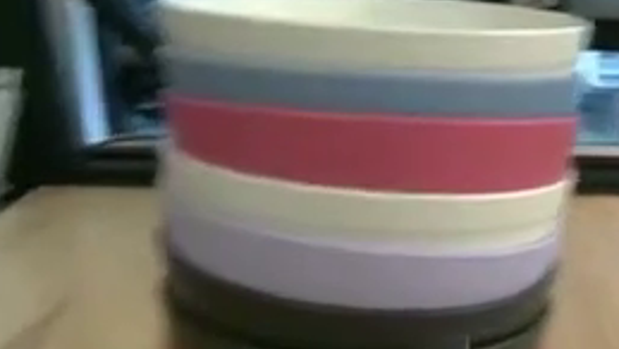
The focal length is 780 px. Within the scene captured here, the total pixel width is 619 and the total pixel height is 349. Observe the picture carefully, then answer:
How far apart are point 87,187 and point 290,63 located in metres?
0.615

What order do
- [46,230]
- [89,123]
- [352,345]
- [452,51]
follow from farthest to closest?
[89,123], [46,230], [352,345], [452,51]

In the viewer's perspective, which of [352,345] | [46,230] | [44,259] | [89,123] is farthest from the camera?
[89,123]

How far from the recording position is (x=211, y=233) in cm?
25.1

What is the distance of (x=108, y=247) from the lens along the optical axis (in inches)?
25.68

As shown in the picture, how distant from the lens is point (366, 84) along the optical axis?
217mm

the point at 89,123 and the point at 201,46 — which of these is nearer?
the point at 201,46

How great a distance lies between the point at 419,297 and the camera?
0.227 m

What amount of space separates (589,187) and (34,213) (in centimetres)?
51.1

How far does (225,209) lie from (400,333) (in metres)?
0.064

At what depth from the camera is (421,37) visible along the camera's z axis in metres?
0.212

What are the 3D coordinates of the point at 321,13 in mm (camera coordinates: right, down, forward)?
(7, -67, 338)

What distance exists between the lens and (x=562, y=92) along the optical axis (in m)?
0.236

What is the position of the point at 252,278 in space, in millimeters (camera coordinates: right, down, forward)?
(-16, 32, 243)

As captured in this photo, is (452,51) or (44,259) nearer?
(452,51)

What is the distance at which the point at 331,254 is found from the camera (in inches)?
9.04

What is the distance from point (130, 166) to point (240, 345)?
59.2cm

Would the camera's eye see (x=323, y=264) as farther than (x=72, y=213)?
No

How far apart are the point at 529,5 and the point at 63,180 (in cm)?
48.0

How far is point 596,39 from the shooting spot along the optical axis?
1.102m

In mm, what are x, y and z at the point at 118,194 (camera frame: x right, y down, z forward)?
(-170, 21, 778)

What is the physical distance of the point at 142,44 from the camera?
76.6cm

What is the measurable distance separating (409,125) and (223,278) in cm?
7.8
